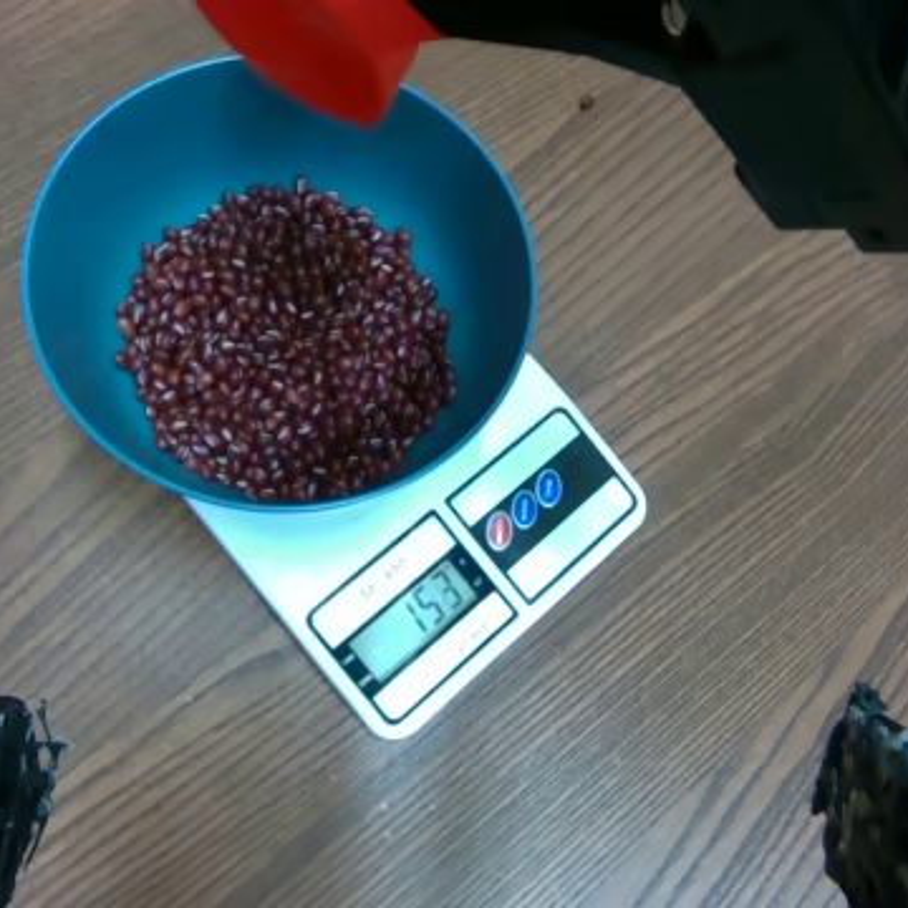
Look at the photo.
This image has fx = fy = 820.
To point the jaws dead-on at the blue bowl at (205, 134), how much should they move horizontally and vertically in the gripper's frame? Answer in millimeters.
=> 90 millimeters to the left / 46 millimeters up
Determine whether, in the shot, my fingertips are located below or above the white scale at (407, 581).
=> below
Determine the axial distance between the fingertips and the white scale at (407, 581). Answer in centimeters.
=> 20 centimeters
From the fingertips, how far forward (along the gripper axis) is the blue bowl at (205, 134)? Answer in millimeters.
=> 262 millimeters
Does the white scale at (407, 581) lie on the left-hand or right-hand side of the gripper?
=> left
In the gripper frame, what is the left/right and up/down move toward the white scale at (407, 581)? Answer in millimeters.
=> 14 millimeters to the left / 116 millimeters down
